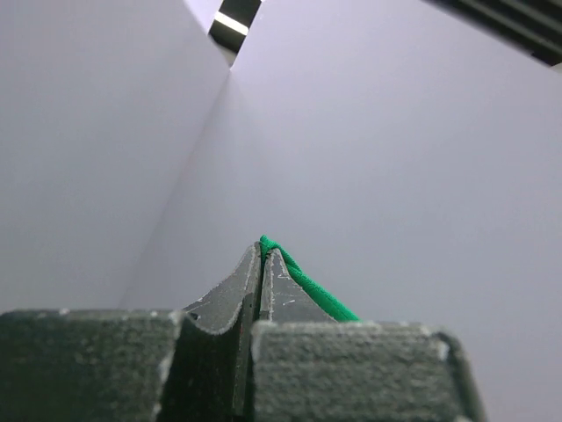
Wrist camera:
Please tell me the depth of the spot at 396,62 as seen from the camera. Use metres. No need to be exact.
around 0.77 m
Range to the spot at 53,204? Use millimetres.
around 576 mm
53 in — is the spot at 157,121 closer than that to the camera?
yes
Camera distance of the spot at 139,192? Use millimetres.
around 741 mm
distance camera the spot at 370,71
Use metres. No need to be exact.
around 0.78 m
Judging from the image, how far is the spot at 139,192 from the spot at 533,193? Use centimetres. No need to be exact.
around 88 cm
